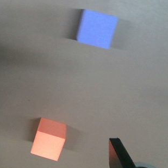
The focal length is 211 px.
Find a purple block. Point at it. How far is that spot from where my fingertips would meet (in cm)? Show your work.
Where the fingertips would meet: at (47, 142), depth ~ 16.4 cm
Purple block: at (97, 28), depth ~ 37.9 cm
Ahead = object depth - fingertip depth = 37.9 - 16.4 = 21.5 cm
Right of the fingertips ~ 7.5 cm
Down from the fingertips ~ -12.8 cm
Total distance = sqrt(ahead**2 + right**2 + down**2) = sqrt(21.5**2 + 7.5**2 + (-12.8)**2) = 26.1 cm
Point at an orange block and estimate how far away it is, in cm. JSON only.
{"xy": [49, 137], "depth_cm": 44.8}
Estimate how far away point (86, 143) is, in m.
0.52
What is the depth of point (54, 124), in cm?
48.7
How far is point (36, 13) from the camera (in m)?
0.43
